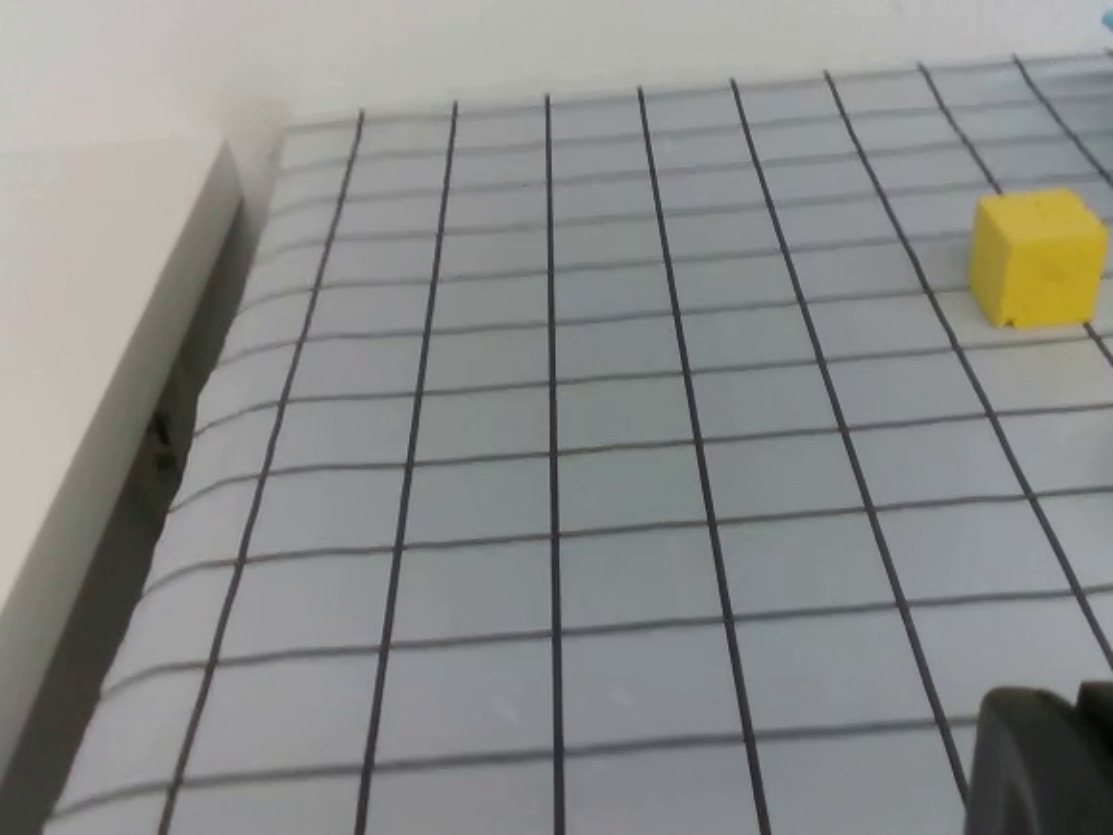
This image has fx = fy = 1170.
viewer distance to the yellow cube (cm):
44.4
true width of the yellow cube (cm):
5.0
